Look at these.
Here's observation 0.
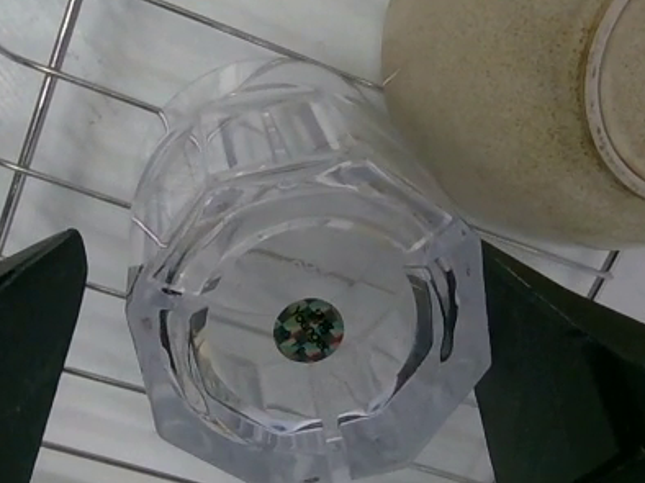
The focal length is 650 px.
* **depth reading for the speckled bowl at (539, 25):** 0.137m
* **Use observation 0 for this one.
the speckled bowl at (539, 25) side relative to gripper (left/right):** Right
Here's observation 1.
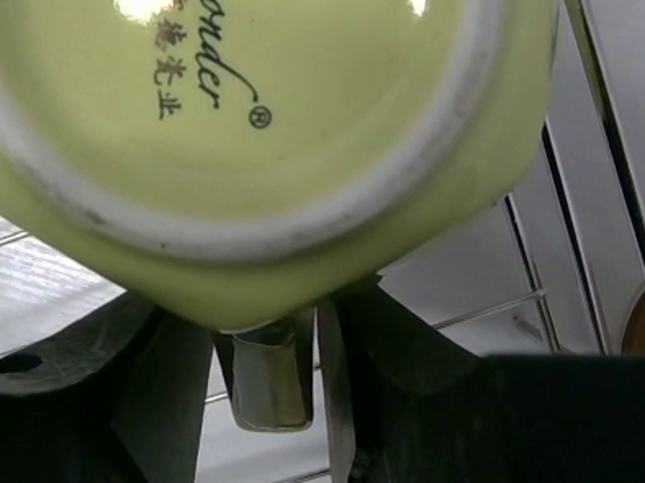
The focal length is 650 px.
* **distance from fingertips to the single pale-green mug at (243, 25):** 0.096m
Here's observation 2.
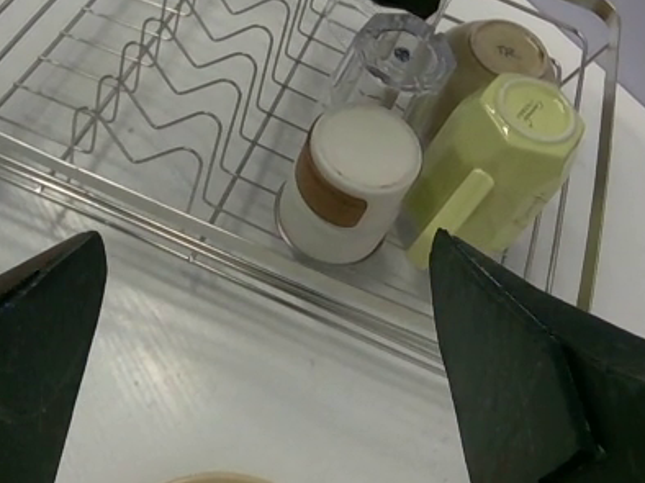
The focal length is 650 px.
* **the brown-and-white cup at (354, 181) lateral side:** Right
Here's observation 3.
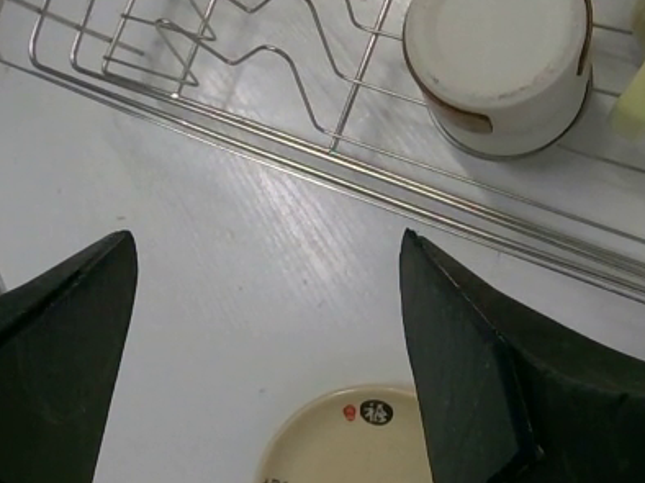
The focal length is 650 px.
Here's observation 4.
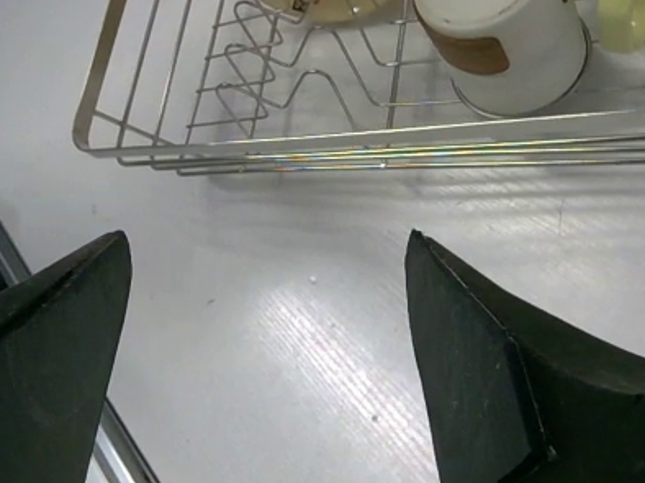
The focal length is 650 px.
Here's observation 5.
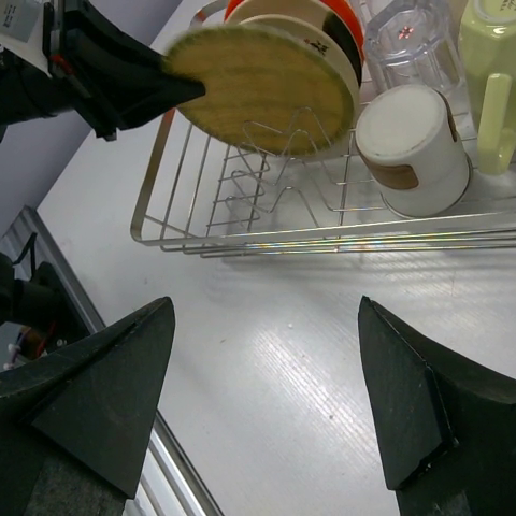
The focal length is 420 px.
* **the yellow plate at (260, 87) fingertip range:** 0.288m
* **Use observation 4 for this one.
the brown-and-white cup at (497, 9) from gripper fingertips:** 0.192m
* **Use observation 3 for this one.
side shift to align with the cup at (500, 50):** 0.081m to the right
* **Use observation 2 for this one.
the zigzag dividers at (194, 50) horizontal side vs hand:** Left
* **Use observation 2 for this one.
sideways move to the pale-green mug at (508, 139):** 0.126m to the right
